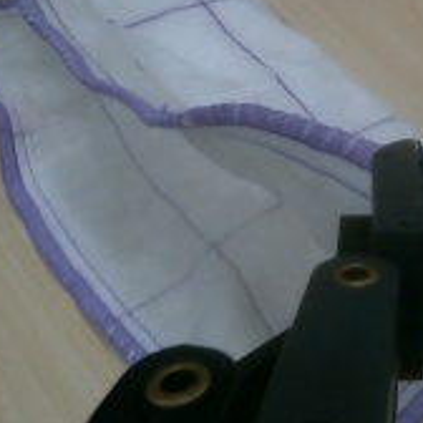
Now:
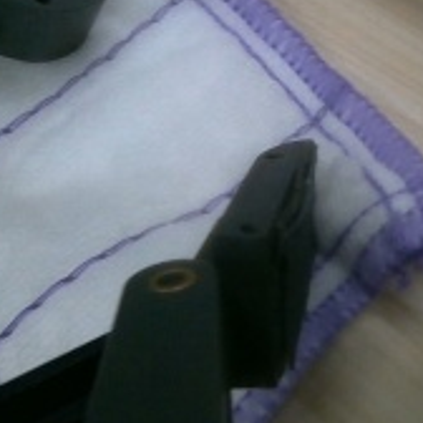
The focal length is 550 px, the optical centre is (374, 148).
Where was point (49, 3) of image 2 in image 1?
moved
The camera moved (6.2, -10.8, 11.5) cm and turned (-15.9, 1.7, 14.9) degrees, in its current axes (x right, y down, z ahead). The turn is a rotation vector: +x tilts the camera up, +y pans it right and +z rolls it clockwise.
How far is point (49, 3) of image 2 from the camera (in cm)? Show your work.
In image 1: it moved, so can't triangulate
Depth by eye ≈ 11.0 cm
